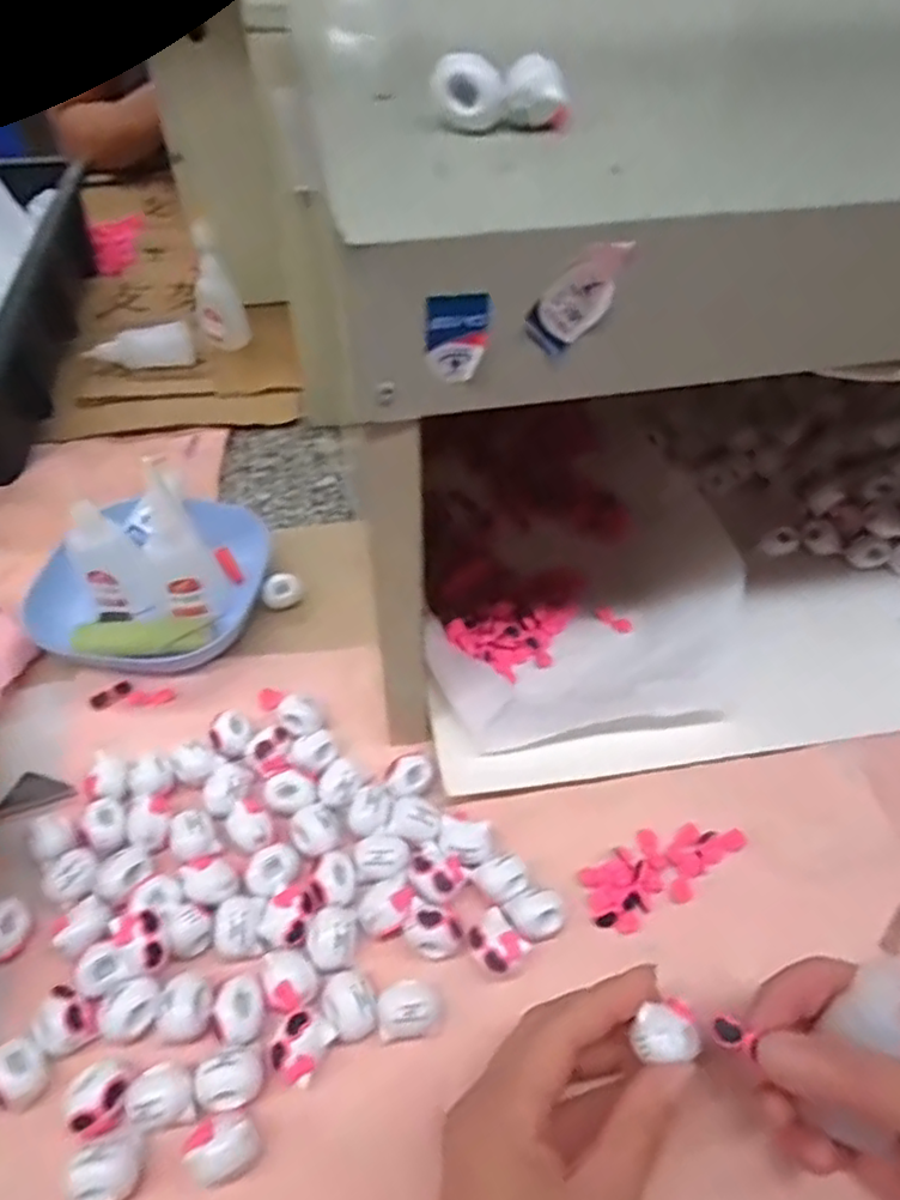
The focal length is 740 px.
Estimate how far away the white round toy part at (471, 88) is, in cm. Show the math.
Edge pixels: (466, 52), (466, 134)
Physical size ≈ 2.9 cm
Size in pixels = 134 - 52 = 82 px
Depth = focal length · physical size / size in pixels = 740 · 2.9 / 82 = 26.2 cm
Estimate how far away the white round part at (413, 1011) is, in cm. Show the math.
Edge pixels: (376, 1011), (442, 1011)
Physical size ≈ 2.8 cm
Size in pixels = 442 - 376 = 66 px
Depth = focal length · physical size / size in pixels = 740 · 2.8 / 66 = 31.4 cm
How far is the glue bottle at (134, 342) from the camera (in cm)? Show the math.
Edge pixels: (85, 357), (194, 337)
Physical size ≈ 9.8 cm
Size in pixels = √((194 - 85)² + (357 - 337)²) = 111 px
Depth = focal length · physical size / size in pixels = 740 · 9.8 / 111 = 65.3 cm
